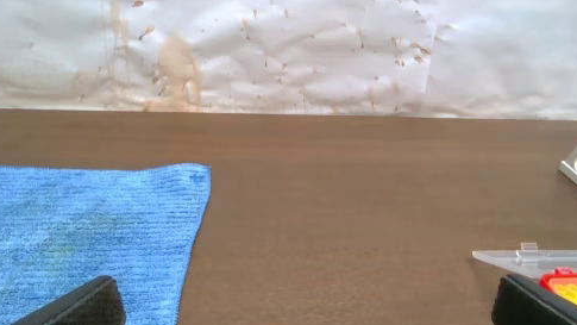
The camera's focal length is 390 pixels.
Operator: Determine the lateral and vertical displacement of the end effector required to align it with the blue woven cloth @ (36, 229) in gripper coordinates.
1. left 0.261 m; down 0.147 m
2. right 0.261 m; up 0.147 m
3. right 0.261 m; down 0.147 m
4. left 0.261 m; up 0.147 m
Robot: 1.
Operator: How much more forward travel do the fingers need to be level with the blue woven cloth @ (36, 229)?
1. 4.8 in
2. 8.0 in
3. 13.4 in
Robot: 2.
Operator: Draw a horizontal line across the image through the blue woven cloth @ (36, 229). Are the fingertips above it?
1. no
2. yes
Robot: 1.
